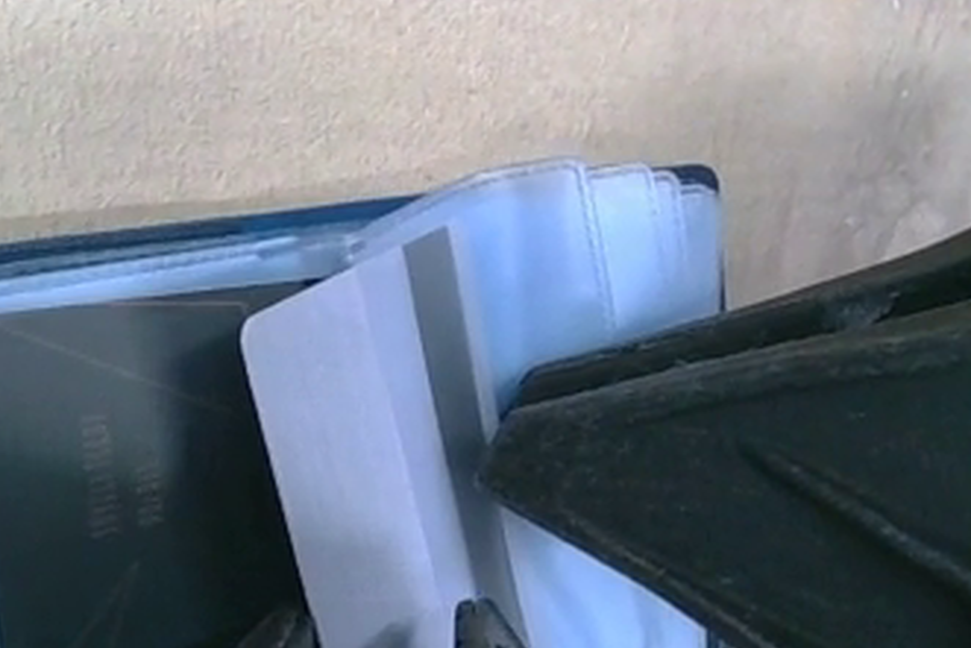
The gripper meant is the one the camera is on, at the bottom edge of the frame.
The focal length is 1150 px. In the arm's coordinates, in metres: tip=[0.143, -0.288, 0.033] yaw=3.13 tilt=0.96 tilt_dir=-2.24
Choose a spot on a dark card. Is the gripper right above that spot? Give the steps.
Dark card: pixel (136, 543)
Going straight down, the gripper lands at: (346, 613)
Gap right in the picture ≈ -0.028 m
Gap up in the picture ≈ 0.013 m
Picture right, in the arm's axes = (cos(yaw), sin(yaw)) = (cos(3.13), sin(3.13)) = (-1.000, 0.012)
Picture up, in the arm's axes = (-sin(yaw), cos(yaw)) = (-0.012, -1.000)
Move = gap right × picture right + gap up × picture up = -0.028 × (-1.000, 0.012) + 0.013 × (-0.012, -1.000) = (0.028, -0.013) m
Target = tip + move = (0.143, -0.288) + (0.028, -0.013) = (0.171, -0.301) m
Length of the move = √(0.028² + (-0.013)²) = 0.031 m
Lined up (within 0.02 m)? 0.031 ≥ 0.02, so no
